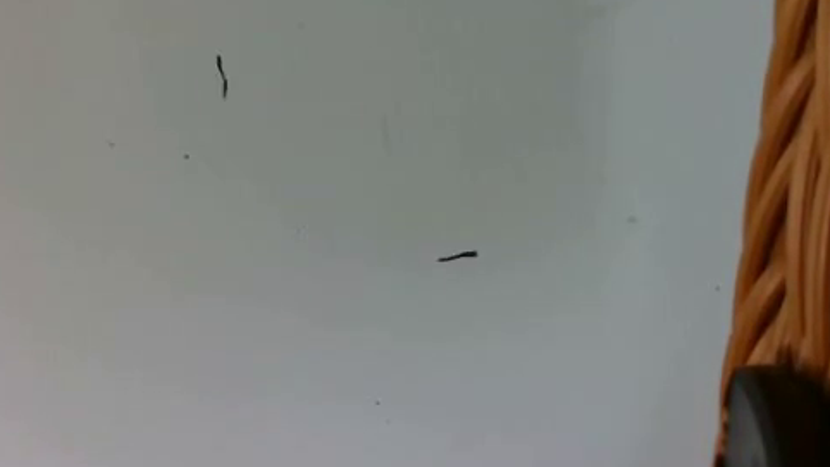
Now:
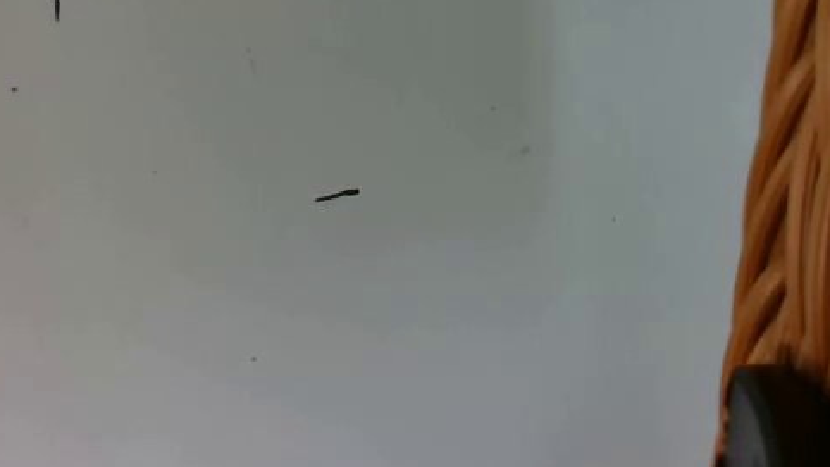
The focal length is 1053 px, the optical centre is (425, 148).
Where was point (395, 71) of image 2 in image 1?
[511, 146]
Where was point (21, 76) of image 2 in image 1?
[192, 147]
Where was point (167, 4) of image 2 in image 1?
[316, 86]
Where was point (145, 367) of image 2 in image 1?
[284, 405]
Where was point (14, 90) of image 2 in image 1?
[186, 158]
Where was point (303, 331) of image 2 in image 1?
[423, 379]
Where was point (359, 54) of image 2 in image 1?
[479, 130]
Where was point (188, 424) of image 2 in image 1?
[319, 459]
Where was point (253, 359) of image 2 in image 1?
[378, 402]
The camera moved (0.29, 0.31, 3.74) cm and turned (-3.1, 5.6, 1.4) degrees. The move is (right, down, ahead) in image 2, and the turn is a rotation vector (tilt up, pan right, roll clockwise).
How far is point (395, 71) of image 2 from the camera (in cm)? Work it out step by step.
In image 1: (511, 146)
Lens distortion: small
With the camera's turn undone = (511, 146) rotated by (3.1, -5.6, -1.4) degrees = (407, 88)
Disparity in y = 88 - 71 = 17 px
Pixels from centre = 88 - 148 = -60 px
Depth = (focal length · move down - pixels from centre · move ahead) / disparity = (1053 · 0.31 - (-60) · 3.74) / 17 = (326.43 - (-224.4)) / 17 = 550.83 / 17 = 32.4 cm
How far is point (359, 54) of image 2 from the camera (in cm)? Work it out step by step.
In image 1: (479, 130)
Lens distortion: small
With the camera's turn undone = (479, 130) rotated by (3.1, -5.6, -1.4) degrees = (375, 73)
Disparity in y = 73 - 54 = 19 px
Pixels from centre = 73 - 148 = -75 px
Depth = (focal length · move down - pixels from centre · move ahead) / disparity = (1053 · 0.31 - (-75) · 3.74) / 19 = (326.43 - (-280.5)) / 19 = 606.93 / 19 = 31.9 cm
